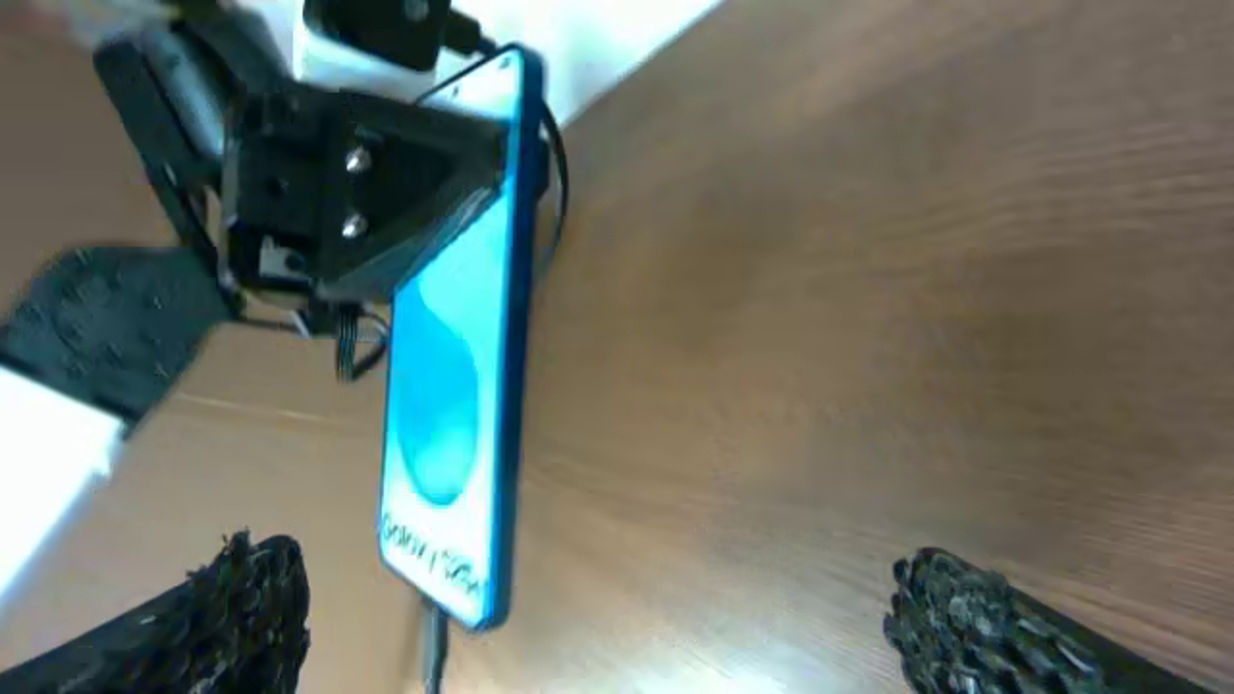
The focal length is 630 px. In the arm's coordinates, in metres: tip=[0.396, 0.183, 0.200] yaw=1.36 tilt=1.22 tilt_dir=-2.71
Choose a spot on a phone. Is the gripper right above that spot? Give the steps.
Phone: at (465, 299)
Going straight down, the gripper lands at: (1188, 604)
Error right in the picture ~ -0.070 m
Error up in the picture ~ 0.077 m
Picture right, in the arm's axes = (cos(yaw), sin(yaw)) = (cos(1.36), sin(1.36)) = (0.209, 0.978)
Picture up, in the arm's axes = (-sin(yaw), cos(yaw)) = (-0.978, 0.209)
Move = error right * picture right + error up * picture up = -0.070 * (0.209, 0.978) + 0.077 * (-0.978, 0.209) = (-0.090, -0.052) m
Target = tip + move = (0.396, 0.183) + (-0.090, -0.052) = (0.306, 0.131) m
Distance to move = sqrt((-0.090)**2 + (-0.052)**2) = 0.104 m
Lined up (within 0.02 m)? 0.104 >= 0.02, so no
